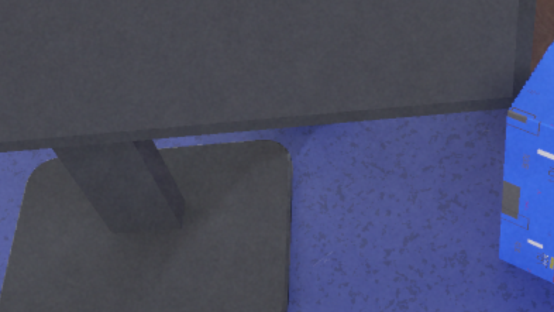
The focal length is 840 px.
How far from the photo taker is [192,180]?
0.662 m

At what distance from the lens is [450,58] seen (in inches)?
18.13

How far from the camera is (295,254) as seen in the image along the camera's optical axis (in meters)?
0.616

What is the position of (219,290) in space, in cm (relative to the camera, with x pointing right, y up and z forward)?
(-4.2, -9.6, 59.9)

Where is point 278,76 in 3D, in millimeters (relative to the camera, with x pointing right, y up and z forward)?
(1, 44, 479)

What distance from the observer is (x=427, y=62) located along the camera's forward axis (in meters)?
0.464

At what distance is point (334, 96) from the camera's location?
0.491 m

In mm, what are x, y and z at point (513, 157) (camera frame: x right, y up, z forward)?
(137, -1, 479)

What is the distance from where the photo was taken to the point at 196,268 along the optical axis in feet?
2.013

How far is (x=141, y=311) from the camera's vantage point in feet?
1.975

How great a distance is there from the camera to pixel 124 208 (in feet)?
2.024

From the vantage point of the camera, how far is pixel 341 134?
0.673m
